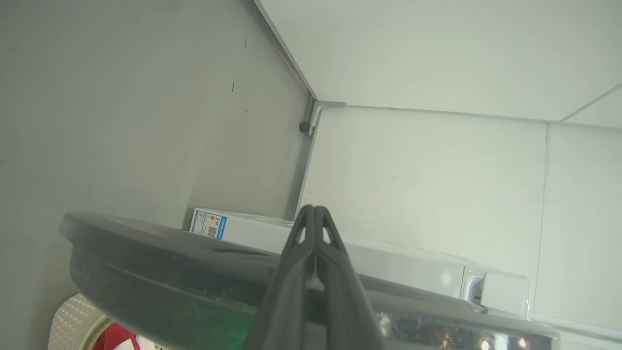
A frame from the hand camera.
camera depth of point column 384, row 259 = 42 centimeters
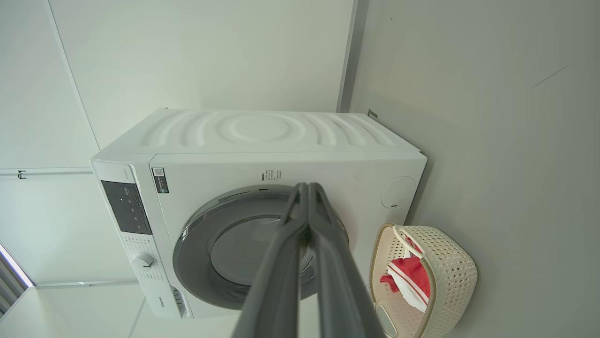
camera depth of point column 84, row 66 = 74 centimeters
